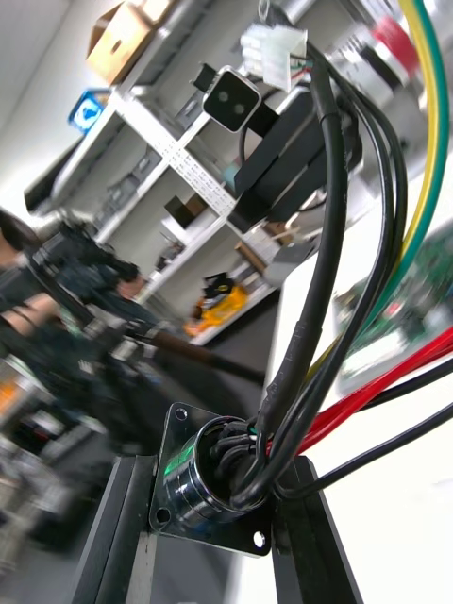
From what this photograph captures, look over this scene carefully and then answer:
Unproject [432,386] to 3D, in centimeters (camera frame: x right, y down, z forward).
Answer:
(16.8, 6.9, 29.6)

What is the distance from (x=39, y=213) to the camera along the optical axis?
2.67m

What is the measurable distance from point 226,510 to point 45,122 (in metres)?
3.12

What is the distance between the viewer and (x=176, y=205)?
8.649 ft

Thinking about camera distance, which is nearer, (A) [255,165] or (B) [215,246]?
(A) [255,165]

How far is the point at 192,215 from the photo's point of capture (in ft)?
8.71

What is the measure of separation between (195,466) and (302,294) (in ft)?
2.88

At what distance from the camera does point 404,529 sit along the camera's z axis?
35.2 cm

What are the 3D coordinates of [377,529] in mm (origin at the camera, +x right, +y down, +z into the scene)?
(156, 233, 371)

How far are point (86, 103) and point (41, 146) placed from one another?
2.021ft

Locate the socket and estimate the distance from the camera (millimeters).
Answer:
(202, 481), 82 millimeters

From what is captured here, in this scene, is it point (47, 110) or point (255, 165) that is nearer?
point (255, 165)

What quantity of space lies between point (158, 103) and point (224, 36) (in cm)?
57.3

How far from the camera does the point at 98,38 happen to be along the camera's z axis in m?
2.05

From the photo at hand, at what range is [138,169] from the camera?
2636 mm

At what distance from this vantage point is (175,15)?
210.2cm

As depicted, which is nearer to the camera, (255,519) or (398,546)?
(255,519)

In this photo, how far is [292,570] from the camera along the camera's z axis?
0.07m
